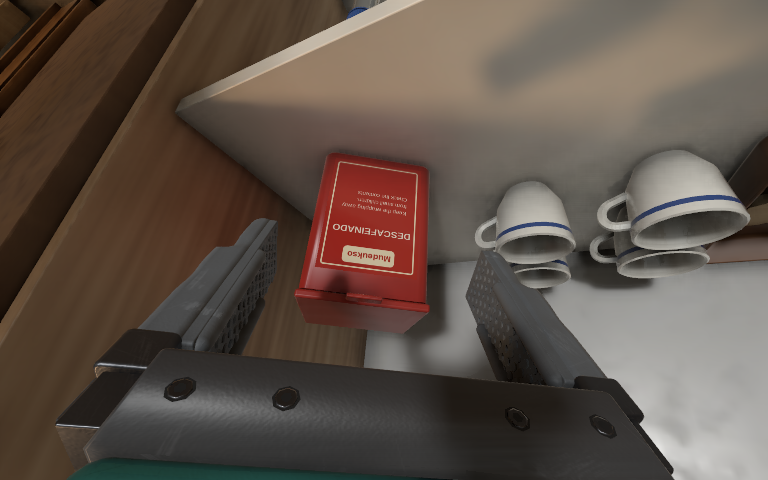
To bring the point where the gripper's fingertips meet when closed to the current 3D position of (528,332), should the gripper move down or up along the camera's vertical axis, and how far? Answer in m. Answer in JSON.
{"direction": "down", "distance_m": 0.020}

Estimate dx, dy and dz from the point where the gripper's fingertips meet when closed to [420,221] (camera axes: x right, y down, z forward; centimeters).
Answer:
(3.1, -2.4, 9.3)

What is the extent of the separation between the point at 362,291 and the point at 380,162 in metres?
0.11

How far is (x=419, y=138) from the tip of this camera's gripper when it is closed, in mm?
131

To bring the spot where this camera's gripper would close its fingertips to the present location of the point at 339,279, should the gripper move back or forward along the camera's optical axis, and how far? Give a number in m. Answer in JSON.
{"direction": "forward", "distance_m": 0.064}

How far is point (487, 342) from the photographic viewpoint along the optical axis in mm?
128

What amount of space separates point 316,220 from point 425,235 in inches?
3.27

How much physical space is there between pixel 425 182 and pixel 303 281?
0.13m

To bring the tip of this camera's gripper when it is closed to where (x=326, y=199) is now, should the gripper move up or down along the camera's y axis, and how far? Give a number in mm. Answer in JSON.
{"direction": "up", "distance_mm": 41}

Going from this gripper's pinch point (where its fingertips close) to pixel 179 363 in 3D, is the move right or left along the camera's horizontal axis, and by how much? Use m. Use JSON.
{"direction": "left", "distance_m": 0.035}

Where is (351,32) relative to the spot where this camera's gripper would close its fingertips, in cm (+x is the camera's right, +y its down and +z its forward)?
(-1.5, -12.6, 2.4)

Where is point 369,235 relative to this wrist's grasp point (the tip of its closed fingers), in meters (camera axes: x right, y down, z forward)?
(-0.008, -0.013, 0.081)

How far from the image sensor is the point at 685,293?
0.33 meters

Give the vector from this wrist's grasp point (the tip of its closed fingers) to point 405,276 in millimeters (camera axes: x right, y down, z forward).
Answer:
(18, 16, 71)

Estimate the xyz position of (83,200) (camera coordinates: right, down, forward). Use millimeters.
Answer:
(-178, -23, 188)

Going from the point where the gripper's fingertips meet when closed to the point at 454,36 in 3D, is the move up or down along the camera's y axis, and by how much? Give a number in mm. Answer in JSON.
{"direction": "up", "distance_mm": 122}

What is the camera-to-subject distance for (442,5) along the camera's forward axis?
161 millimetres

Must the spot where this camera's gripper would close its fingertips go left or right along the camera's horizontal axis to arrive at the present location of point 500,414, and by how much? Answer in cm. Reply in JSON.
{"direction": "right", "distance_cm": 2.5}

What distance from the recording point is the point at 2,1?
0.60 meters

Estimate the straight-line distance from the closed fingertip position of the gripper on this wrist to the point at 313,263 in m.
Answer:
0.08
